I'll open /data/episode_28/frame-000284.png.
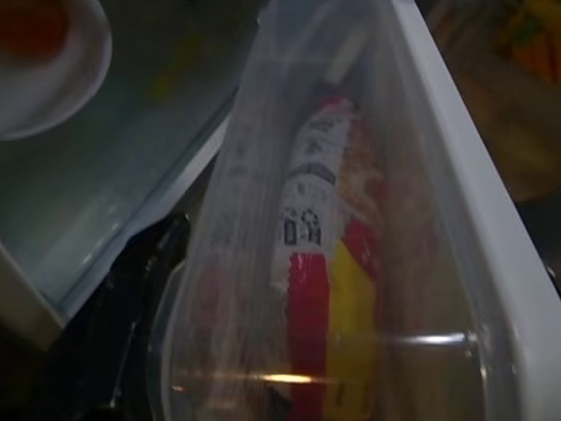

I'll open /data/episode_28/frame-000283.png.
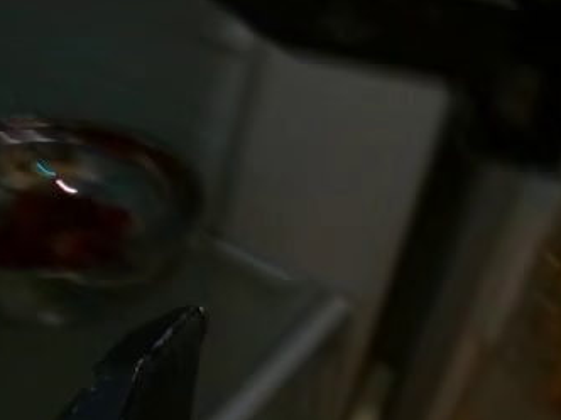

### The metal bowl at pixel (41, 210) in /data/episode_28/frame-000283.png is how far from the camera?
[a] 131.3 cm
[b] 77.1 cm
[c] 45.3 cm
[c]

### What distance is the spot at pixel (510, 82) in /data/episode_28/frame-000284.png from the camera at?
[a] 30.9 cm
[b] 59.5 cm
[b]

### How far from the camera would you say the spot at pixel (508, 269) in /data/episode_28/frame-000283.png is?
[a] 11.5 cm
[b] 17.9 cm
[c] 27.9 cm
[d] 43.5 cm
[d]

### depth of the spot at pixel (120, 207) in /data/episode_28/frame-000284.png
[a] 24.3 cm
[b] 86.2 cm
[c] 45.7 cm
[c]

